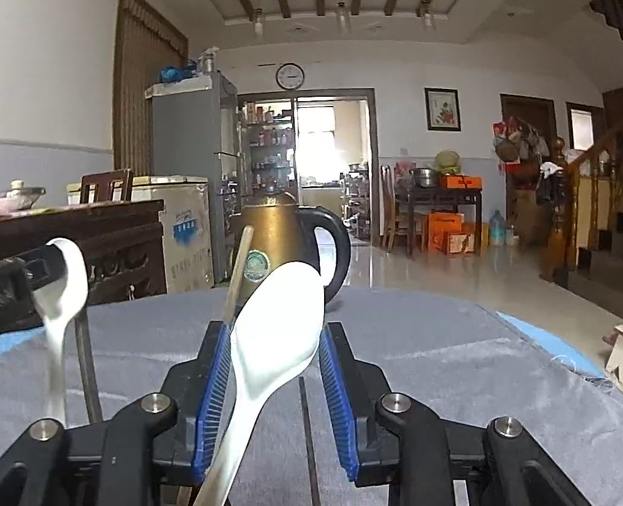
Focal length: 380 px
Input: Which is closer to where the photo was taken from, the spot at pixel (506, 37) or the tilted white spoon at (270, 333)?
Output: tilted white spoon at (270, 333)
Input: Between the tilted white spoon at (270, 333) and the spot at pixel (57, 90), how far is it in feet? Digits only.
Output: 7.7
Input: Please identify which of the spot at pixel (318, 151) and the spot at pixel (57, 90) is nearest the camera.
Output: spot at pixel (57, 90)
